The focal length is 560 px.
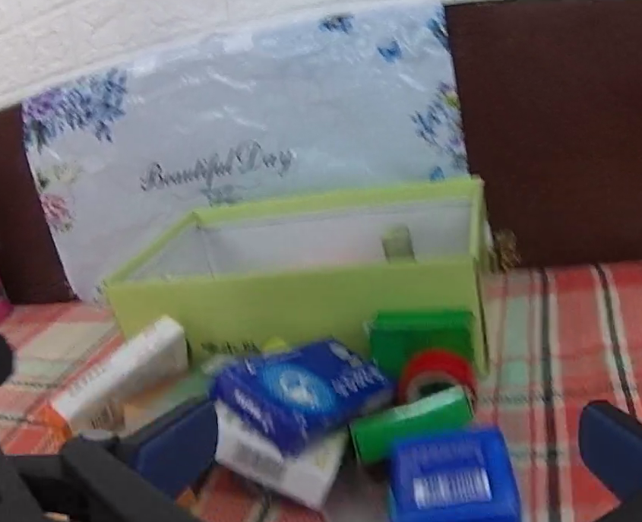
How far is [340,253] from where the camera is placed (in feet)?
1.697

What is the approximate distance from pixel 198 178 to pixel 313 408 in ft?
1.121

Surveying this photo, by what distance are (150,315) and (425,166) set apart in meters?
0.262

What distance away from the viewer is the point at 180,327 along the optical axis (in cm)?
38.4

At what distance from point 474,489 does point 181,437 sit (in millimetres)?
146

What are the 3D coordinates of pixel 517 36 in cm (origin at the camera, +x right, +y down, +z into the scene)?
(15.8, -18.8, 42.2)

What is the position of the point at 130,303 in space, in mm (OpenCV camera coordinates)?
(-145, 32, 411)

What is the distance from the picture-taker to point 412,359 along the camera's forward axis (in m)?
0.339

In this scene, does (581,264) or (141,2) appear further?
(141,2)

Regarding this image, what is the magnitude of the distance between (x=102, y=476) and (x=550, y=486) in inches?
9.93

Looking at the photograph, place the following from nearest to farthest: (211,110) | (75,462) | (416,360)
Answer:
(75,462) < (416,360) < (211,110)

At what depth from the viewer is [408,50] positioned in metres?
0.452

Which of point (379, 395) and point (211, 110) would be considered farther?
point (211, 110)

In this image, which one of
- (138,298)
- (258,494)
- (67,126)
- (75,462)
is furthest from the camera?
(67,126)

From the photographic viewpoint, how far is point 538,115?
0.441m

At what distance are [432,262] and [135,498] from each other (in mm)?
277

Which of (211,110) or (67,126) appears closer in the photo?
(211,110)

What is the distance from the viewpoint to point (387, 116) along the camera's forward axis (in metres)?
0.478

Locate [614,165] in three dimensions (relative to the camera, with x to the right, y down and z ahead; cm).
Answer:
(25.0, -8.4, 43.6)

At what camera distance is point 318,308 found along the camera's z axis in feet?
1.199

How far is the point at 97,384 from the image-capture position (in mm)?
334

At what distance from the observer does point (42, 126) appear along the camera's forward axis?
584mm

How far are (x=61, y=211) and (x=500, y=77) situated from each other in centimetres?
49.8
